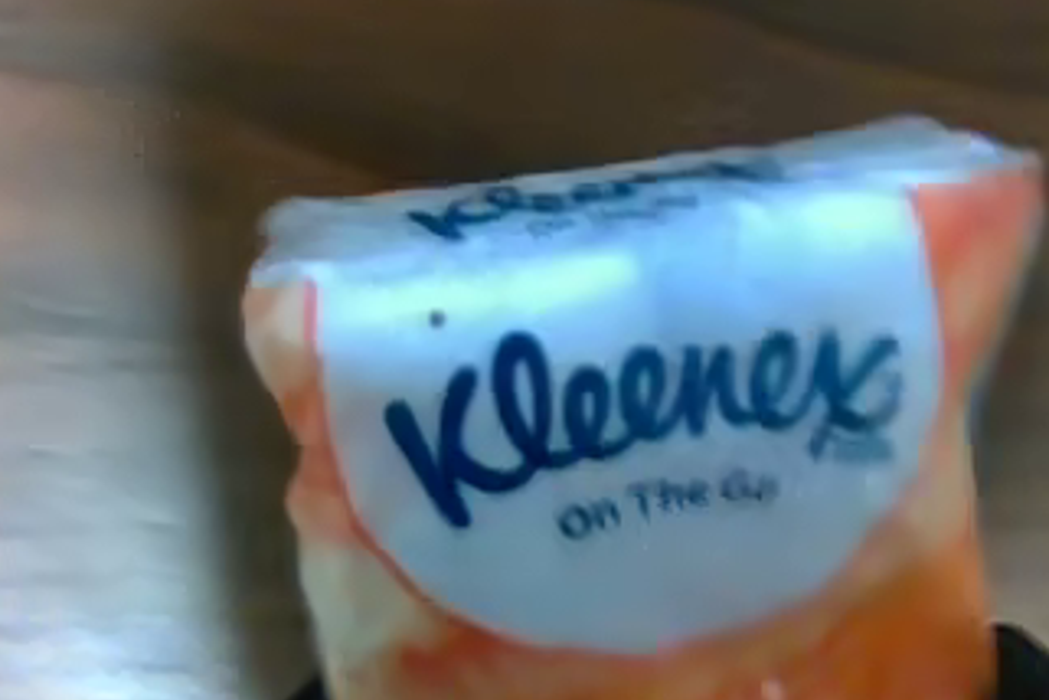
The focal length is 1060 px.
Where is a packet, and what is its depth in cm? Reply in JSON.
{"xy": [625, 367], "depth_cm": 6.7}
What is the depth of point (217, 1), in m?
0.082
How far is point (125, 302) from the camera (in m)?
0.087
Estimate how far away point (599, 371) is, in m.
0.067
